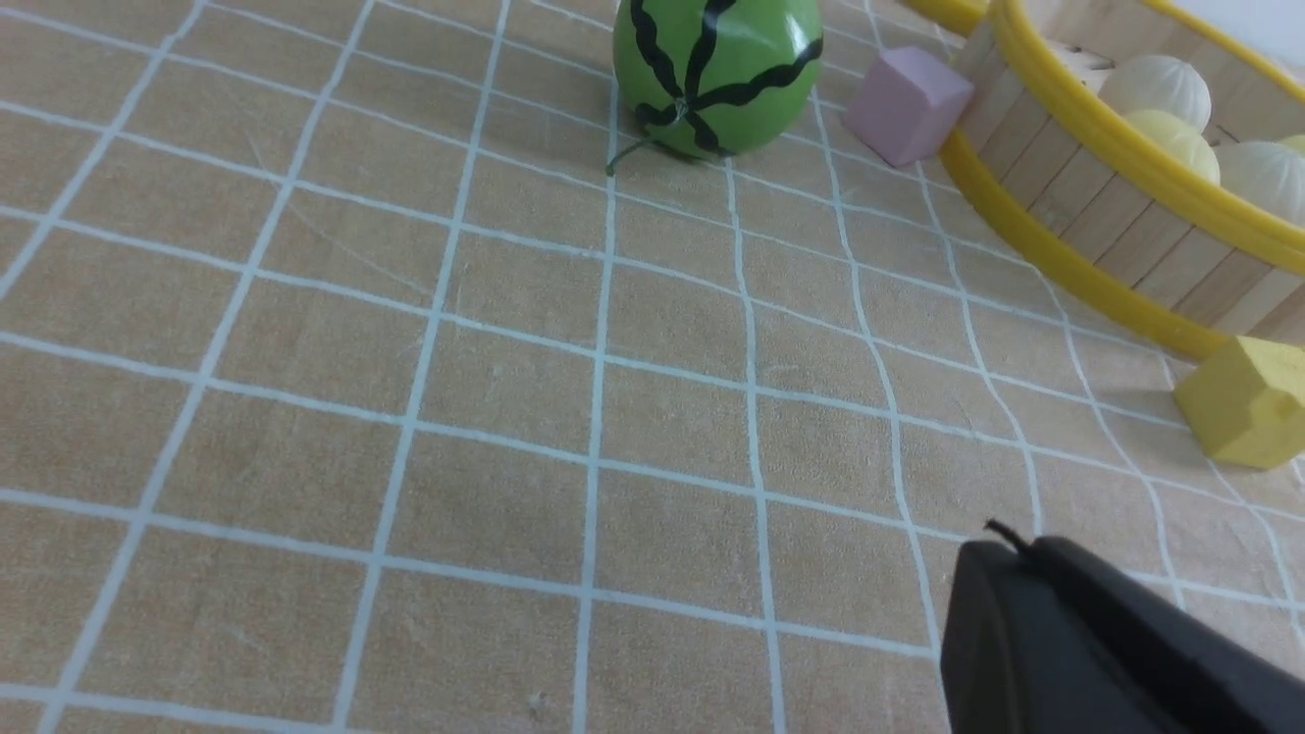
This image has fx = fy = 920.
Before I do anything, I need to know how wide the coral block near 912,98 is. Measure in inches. 2 in
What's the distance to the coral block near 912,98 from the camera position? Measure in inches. 15 in
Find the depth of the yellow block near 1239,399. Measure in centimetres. 34 cm
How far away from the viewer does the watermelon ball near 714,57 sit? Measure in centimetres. 30 cm
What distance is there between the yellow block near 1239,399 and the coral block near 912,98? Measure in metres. 0.17 m
